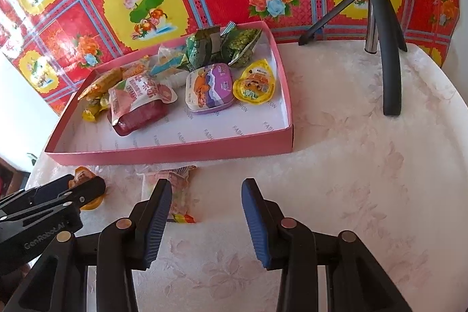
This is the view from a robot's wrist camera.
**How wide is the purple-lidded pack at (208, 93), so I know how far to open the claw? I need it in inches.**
1.8 inches.

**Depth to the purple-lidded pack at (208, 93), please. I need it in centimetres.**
19.0 centimetres.

